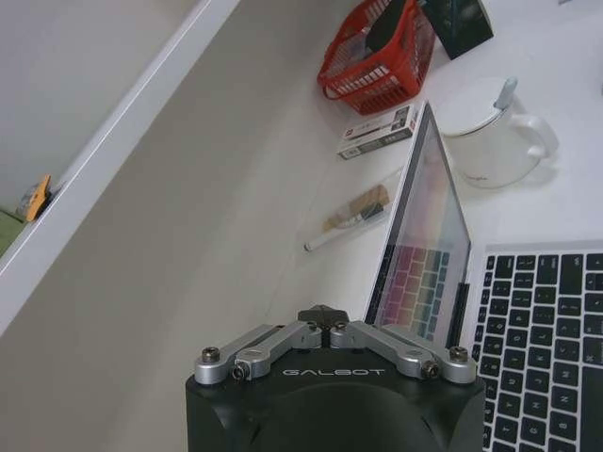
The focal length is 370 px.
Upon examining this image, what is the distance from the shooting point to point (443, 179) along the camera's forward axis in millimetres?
290

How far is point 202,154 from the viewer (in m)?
0.540

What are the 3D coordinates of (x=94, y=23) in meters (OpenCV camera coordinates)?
(-0.258, -0.261, 0.457)

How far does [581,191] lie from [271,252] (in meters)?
0.419

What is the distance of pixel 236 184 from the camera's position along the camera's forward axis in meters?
0.576

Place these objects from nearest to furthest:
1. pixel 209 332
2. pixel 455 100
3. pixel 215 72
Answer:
pixel 455 100, pixel 209 332, pixel 215 72

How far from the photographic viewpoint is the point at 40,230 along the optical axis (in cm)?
20.5

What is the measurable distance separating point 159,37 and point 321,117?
32.4 centimetres

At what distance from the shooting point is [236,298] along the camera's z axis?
559 millimetres

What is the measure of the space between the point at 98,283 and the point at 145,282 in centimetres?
5.5

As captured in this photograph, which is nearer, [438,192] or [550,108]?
[438,192]

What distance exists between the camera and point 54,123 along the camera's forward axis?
416 mm

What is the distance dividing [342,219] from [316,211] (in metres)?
0.100

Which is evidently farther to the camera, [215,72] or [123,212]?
[215,72]

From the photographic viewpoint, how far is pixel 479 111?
14.96 inches

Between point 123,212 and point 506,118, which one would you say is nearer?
point 506,118

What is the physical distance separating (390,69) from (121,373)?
589mm

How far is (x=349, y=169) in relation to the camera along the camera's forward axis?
66.1 cm

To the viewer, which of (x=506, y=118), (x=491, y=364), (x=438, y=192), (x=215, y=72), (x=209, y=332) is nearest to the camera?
(x=438, y=192)

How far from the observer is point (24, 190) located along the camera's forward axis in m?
0.394

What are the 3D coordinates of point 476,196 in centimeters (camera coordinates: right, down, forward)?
(21.2, -4.2, 44.3)

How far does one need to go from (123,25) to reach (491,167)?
492 millimetres

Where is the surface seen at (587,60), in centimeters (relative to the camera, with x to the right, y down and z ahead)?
(34.7, -20.6, 44.1)
